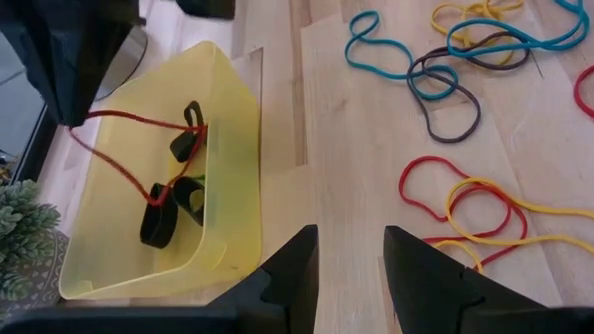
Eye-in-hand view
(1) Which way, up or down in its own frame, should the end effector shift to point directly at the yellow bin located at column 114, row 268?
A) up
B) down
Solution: B
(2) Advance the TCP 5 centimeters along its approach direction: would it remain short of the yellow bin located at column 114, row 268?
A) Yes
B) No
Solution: A
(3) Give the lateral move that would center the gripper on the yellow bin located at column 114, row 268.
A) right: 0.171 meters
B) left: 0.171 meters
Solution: B
